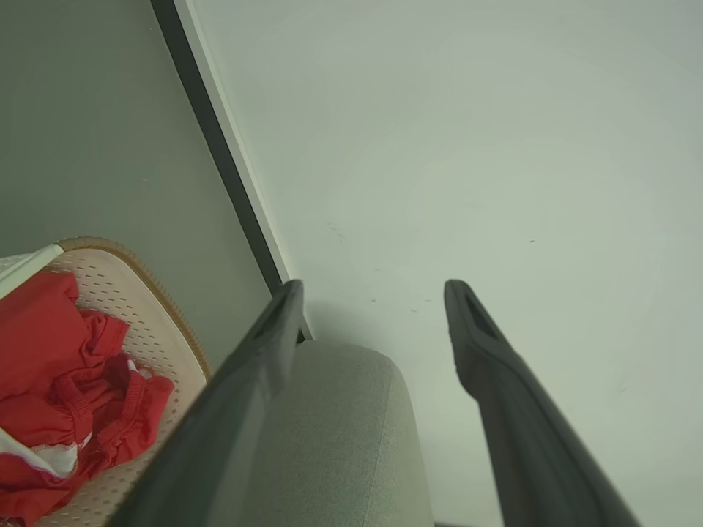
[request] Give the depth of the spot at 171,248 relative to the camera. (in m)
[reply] 0.611 m
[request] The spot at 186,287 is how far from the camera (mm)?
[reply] 638 mm
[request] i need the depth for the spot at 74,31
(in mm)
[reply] 458 mm
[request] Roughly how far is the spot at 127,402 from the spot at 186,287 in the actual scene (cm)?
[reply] 25.7 cm
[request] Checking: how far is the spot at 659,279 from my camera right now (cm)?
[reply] 62.4 cm
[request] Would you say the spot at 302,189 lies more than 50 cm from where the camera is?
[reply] Yes
